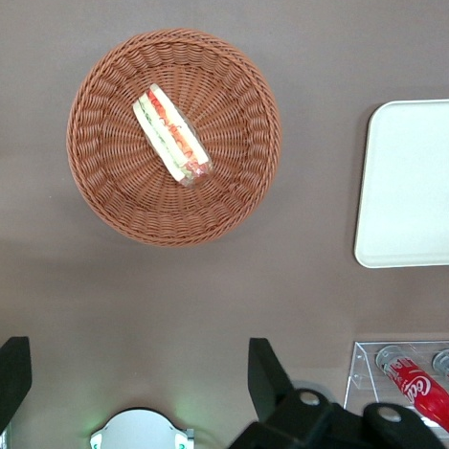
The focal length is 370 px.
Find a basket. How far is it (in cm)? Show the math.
Location: (209, 79)
Endpoints: (114, 228), (234, 48)
Span in pixels = √((234 - 114)² + (228 - 48)²) = 216 px
Physical span ≈ 29.0 cm
Depth = focal length × physical span / span in pixels = 370 × 29.0 / 216 = 49.7 cm
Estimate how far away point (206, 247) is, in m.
0.61
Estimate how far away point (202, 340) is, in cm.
66.1
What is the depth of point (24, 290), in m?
0.62
